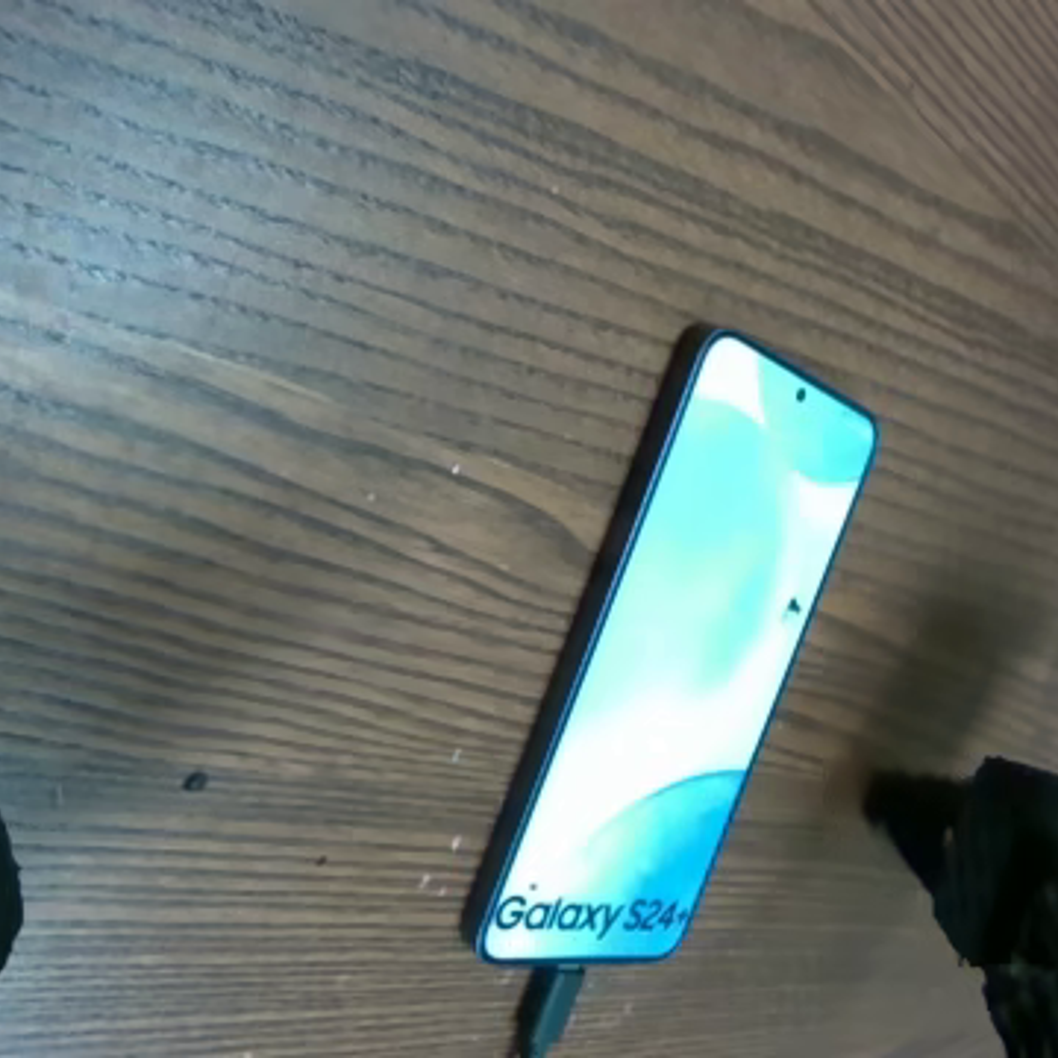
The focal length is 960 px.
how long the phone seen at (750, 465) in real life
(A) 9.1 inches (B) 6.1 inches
B
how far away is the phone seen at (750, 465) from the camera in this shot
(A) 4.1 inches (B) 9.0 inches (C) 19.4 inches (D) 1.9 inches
B
